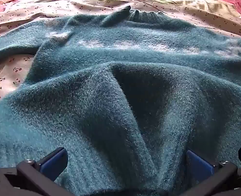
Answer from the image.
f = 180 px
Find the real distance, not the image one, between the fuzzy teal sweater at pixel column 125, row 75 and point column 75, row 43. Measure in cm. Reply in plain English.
The distance is about 19.7cm.

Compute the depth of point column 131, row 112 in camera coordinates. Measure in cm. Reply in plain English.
It's 18.3cm away.

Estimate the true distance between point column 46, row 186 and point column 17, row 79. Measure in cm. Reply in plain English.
My estimate is 27.5cm.

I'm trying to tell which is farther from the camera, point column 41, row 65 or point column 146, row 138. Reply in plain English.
Point column 41, row 65 is further away.

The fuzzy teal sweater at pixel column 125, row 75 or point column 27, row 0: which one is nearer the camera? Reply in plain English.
The fuzzy teal sweater at pixel column 125, row 75 is nearer.

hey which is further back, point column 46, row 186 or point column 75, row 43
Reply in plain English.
point column 75, row 43

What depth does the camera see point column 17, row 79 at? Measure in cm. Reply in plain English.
Roughly 28.5cm from the viewpoint.

